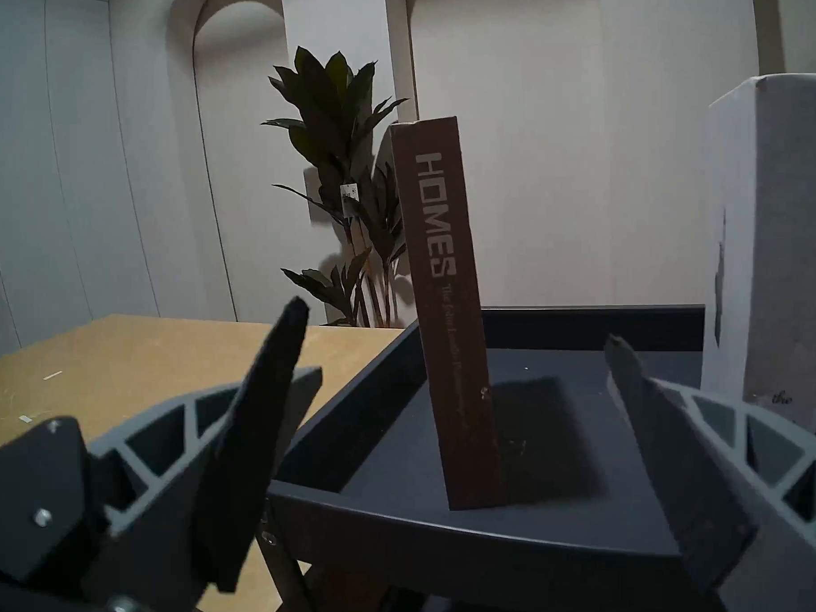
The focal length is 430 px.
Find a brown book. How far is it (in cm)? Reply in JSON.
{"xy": [427, 147], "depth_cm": 25.1}
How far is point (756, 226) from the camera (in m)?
0.166
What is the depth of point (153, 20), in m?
1.949
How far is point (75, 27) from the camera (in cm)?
181.9
